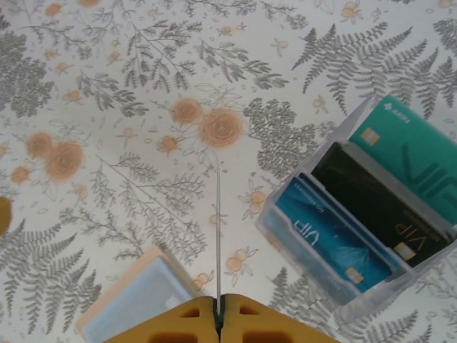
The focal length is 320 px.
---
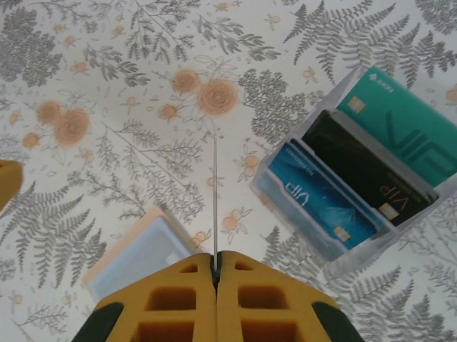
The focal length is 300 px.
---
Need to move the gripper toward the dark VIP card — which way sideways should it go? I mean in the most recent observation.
Right
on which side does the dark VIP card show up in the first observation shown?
Right
